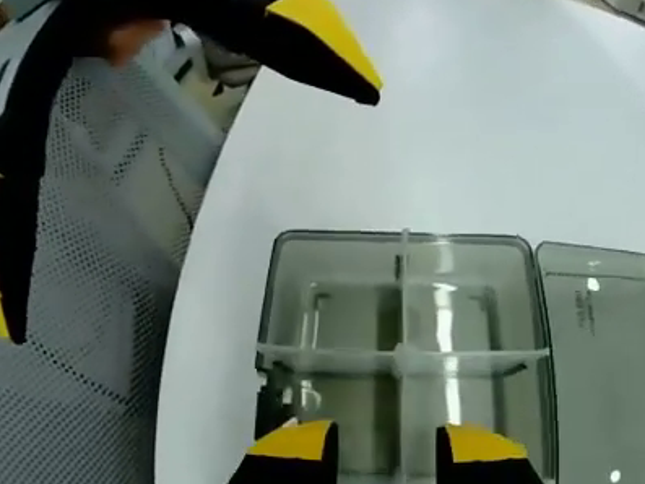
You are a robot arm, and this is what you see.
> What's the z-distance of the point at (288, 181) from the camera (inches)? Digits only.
9.2
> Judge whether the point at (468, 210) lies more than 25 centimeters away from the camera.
Nope.
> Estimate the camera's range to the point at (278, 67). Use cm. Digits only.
10.6
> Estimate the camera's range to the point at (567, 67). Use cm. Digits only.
28.2
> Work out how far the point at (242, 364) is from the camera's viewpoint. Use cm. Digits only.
17.5
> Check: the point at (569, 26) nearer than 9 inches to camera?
Nope.
